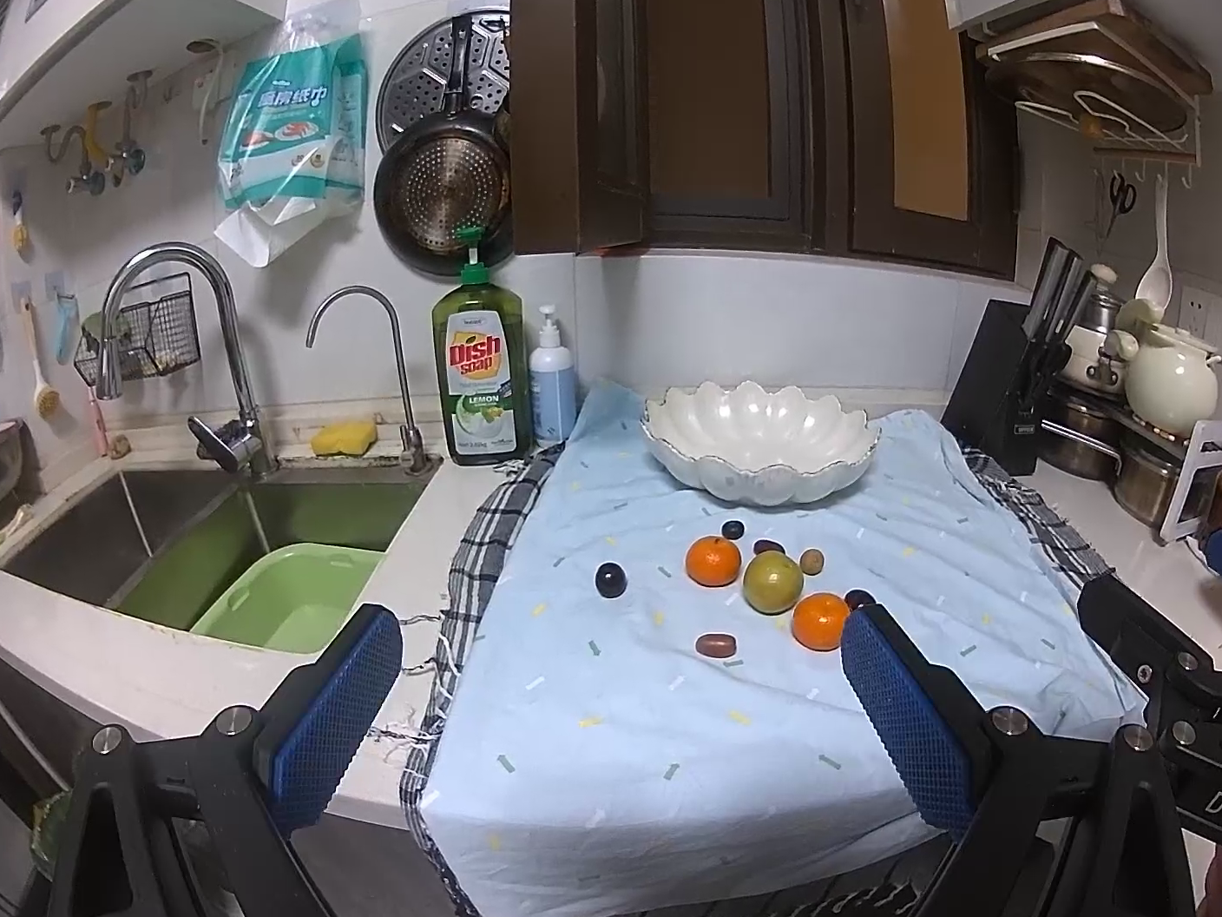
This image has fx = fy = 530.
the green bottle at (480, 337) width (real) (centimeters) ... 10.7
the blue cloth at (610, 768) z-depth (centimeters) ... 27.3
